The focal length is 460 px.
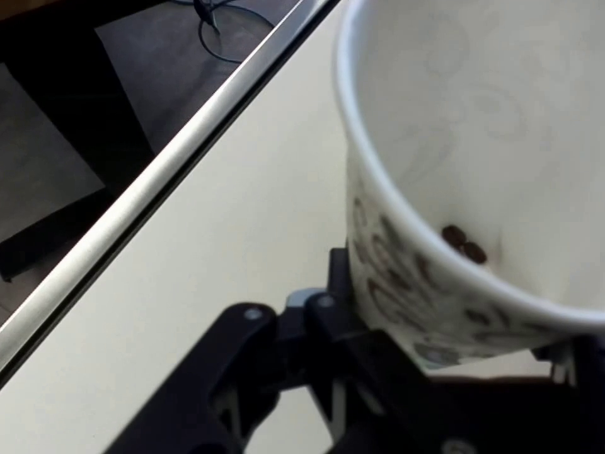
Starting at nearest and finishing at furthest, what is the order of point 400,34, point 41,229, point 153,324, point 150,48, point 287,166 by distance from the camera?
point 400,34
point 153,324
point 287,166
point 41,229
point 150,48

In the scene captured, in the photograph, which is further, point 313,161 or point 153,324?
point 313,161

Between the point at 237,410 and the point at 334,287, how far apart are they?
0.158 feet

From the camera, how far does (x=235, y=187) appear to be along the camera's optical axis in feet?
0.957

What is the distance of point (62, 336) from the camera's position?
10.23 inches

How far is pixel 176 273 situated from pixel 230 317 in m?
0.167

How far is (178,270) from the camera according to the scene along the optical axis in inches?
10.82

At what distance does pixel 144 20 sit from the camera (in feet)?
4.131

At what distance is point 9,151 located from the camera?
1.116 metres

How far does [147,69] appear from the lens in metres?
1.216

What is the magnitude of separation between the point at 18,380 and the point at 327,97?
0.795 feet

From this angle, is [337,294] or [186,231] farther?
[186,231]

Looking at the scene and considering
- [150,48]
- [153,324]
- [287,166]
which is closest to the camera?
[153,324]

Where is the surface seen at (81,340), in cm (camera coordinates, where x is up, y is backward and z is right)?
(-6.1, -26.0, -11.8)

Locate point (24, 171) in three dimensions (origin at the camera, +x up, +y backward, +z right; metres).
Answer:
(0.125, -1.108, -0.626)

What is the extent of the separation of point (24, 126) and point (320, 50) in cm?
104.7

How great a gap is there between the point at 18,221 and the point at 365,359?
46.33 inches

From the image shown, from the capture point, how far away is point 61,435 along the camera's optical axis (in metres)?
0.248

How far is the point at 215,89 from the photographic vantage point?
1.221m

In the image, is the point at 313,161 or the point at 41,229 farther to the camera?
the point at 41,229

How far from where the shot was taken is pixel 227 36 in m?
1.270

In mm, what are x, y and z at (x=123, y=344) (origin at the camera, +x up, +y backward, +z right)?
(-64, -262, -97)

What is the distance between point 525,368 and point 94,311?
259 millimetres
